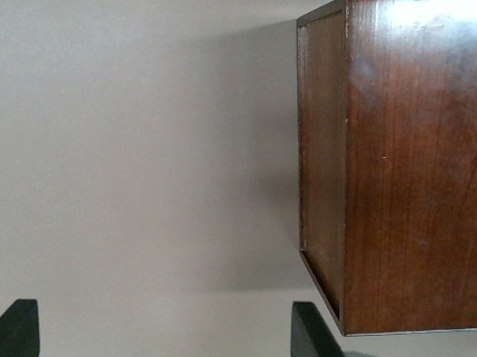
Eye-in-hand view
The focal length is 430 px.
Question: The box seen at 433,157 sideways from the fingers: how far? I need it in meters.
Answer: 0.242m to the right

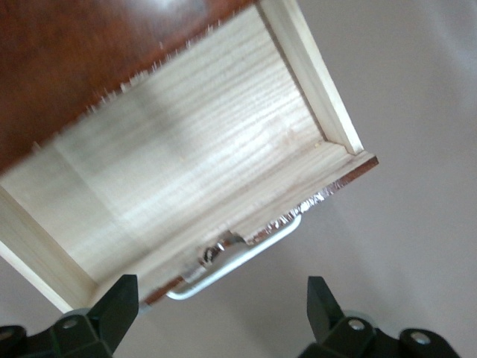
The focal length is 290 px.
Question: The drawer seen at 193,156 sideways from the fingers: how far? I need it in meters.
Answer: 0.039m to the left

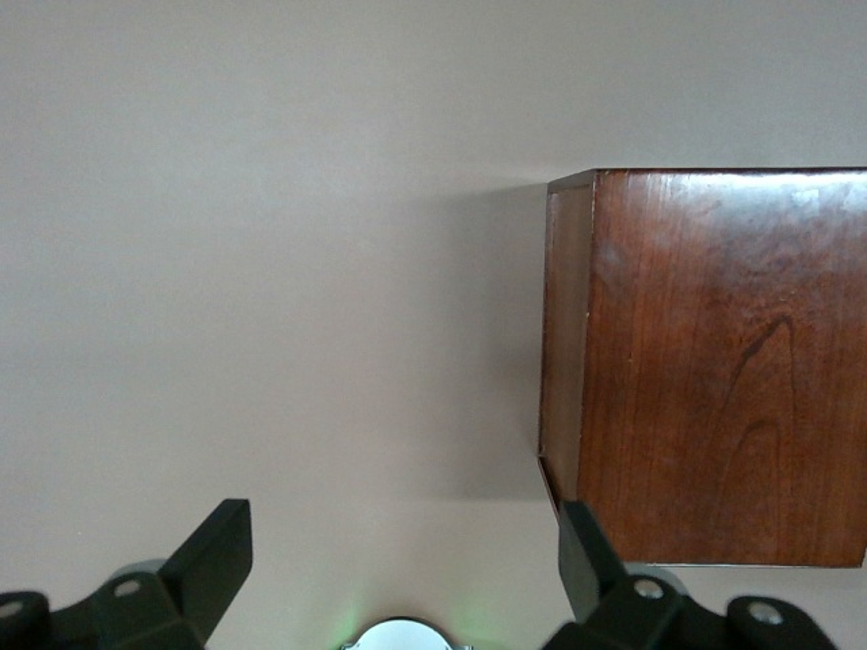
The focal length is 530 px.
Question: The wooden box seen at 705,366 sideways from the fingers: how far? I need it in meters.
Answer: 0.229m to the right

